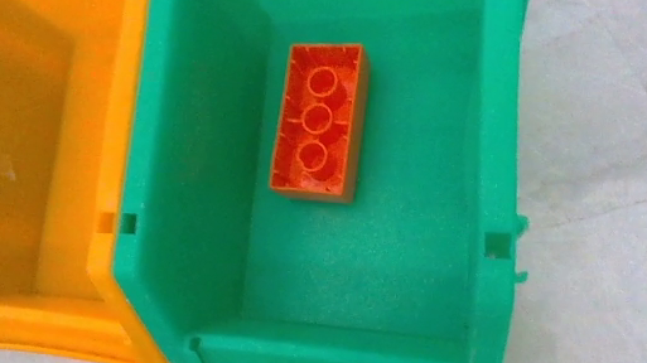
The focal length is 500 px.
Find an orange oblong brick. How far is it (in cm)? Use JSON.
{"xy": [319, 132], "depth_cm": 20.5}
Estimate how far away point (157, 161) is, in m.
0.161
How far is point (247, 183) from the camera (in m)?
0.222
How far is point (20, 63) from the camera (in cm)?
24.3
